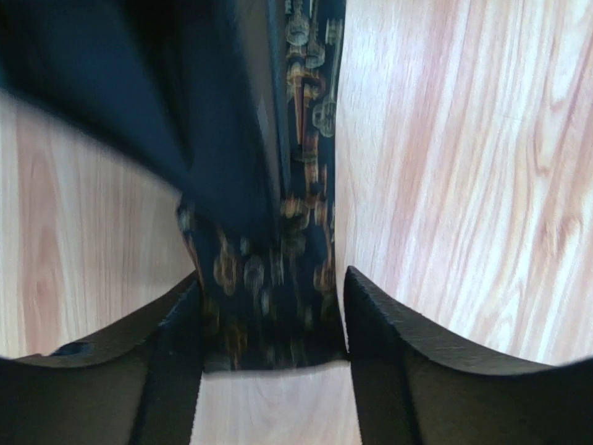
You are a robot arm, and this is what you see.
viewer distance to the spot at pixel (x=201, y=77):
9 cm
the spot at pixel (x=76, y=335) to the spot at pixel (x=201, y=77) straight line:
13 cm
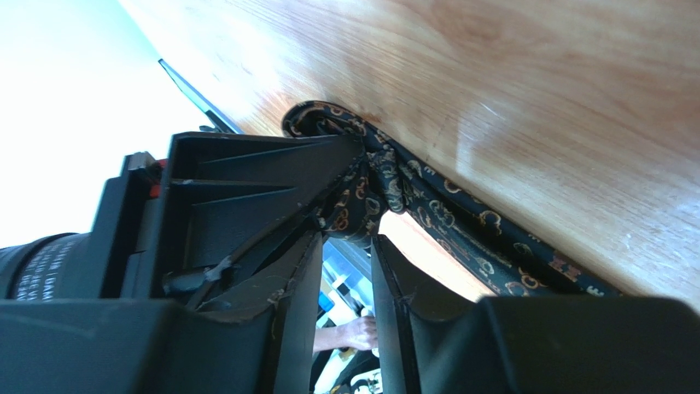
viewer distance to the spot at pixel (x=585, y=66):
6 cm
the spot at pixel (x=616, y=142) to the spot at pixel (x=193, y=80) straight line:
56 cm
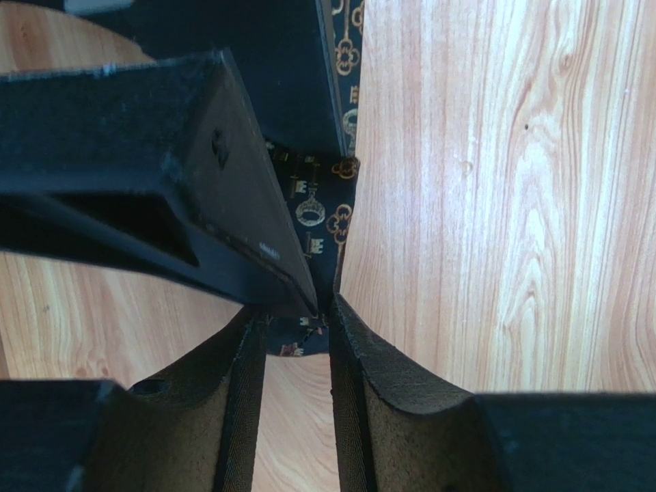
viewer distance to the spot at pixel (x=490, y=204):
18 cm
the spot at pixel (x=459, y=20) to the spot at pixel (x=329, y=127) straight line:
6 cm
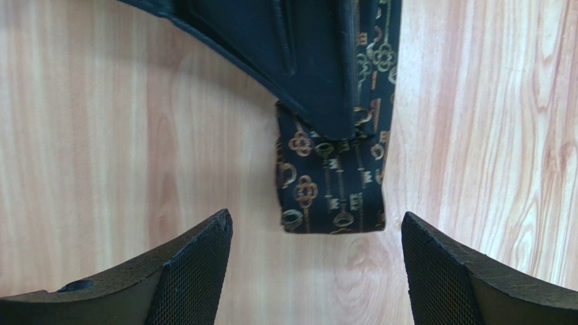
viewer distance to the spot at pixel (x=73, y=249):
19 cm
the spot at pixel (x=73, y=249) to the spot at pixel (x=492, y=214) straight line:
22 cm
